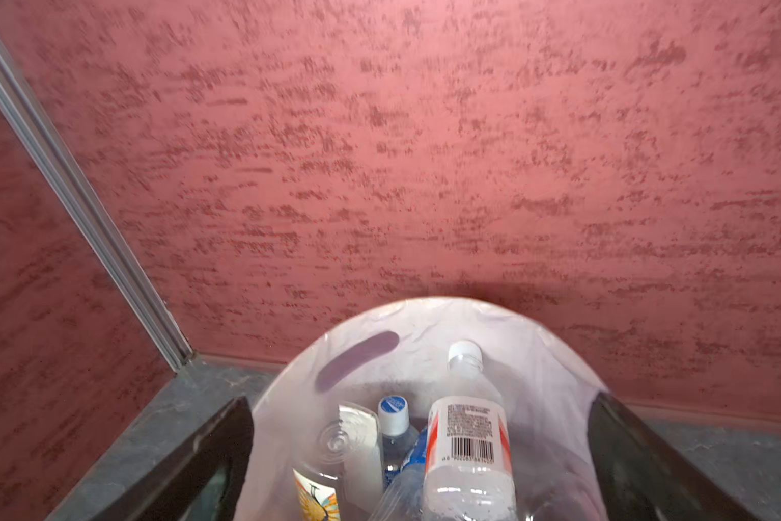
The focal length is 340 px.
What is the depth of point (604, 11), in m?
0.305
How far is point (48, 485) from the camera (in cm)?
55.3
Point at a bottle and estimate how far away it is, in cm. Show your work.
Pixel: (470, 492)
Opposite edges: (429, 437), (508, 437)
Apparent span = 508 − 429 = 79 px
Actual span ≈ 5.6 cm
Distance from the camera = focal length × actual span ÷ apparent span = 340 × 5.6 ÷ 79 = 24.1 cm
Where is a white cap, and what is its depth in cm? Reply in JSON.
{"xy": [392, 410], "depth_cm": 33.8}
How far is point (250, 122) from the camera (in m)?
0.444
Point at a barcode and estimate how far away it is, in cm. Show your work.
Pixel: (467, 448)
Opposite edges: (451, 446), (493, 452)
Apparent span = √((493 − 451)² + (452 − 446)²) = 42 px
Actual span ≈ 2.8 cm
Distance from the camera = focal length × actual span ÷ apparent span = 340 × 2.8 ÷ 42 = 22.7 cm
